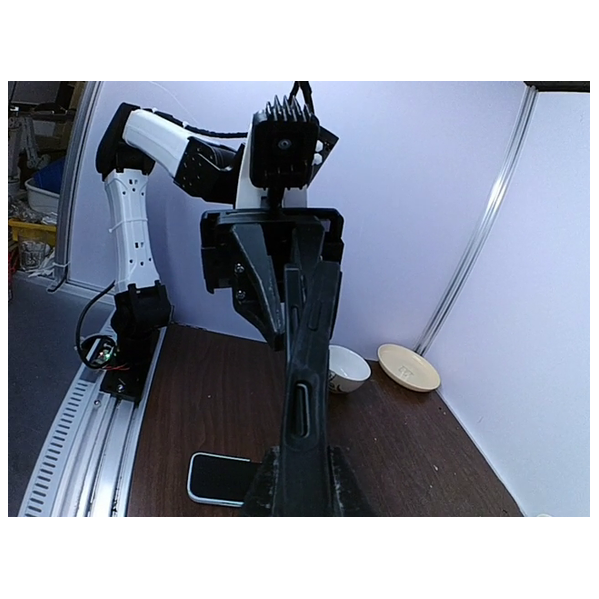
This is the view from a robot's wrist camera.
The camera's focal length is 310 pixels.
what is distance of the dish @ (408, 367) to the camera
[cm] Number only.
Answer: 82.7
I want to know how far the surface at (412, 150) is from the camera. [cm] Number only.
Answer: 63.7
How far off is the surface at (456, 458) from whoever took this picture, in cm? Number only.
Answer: 54.1
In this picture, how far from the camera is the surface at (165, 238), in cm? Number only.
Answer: 60.1
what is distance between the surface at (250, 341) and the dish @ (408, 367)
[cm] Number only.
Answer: 44.9
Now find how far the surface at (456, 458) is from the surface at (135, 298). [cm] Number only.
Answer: 68.1
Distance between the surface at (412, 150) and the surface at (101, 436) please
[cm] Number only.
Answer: 81.4
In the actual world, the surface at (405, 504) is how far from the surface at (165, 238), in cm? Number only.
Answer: 67.8
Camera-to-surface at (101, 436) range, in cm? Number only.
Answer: 33.0
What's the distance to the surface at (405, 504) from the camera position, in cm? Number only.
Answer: 40.3
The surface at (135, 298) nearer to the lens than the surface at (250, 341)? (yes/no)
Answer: Yes.
